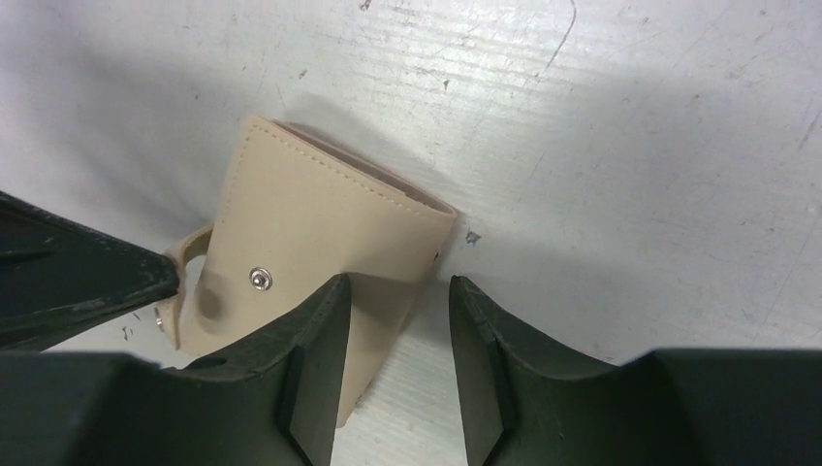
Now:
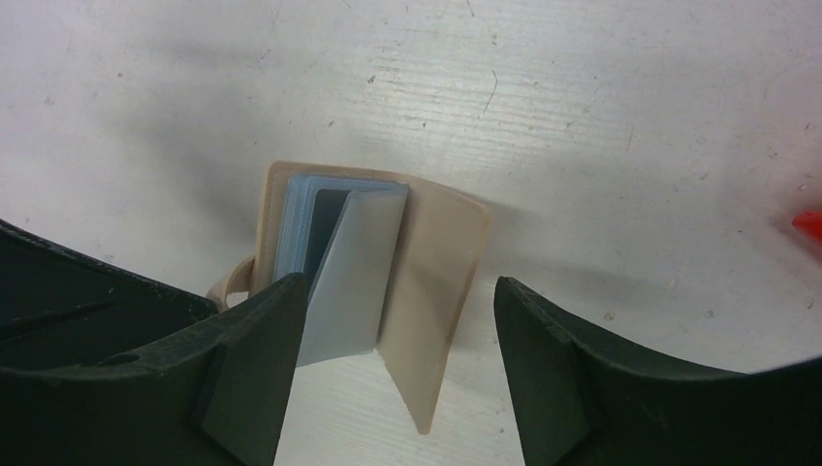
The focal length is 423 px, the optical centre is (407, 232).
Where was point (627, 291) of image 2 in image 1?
hidden
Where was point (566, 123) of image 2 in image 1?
[691, 96]
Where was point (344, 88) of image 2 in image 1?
[323, 18]
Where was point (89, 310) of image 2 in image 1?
moved
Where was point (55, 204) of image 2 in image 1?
out of view
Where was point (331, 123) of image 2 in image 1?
[303, 73]
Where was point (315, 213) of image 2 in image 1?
moved
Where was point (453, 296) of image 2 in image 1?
moved
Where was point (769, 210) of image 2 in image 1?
out of view
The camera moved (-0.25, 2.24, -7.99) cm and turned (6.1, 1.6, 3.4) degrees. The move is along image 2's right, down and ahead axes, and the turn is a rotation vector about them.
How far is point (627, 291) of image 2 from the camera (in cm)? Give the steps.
In image 1: hidden, so can't triangulate
Depth ≈ 20.6 cm
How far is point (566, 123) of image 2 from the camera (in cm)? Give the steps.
In image 1: (691, 96)
Lens distortion: small
With the camera's turn undone = (691, 96) rotated by (-6.1, -1.6, -3.4) degrees = (659, 131)
Shift in x = 659 - 566 = 93 px
Pixels from centre = 659 - 407 = 252 px
Depth = (focal length * move right - pixels from centre * move ahead) / shift = (423 * (-0.25) - 252 * (-7.99)) / 93 = (-105.75 - (-2013.48)) / 93 = 1907.73 / 93 = 20.5 cm
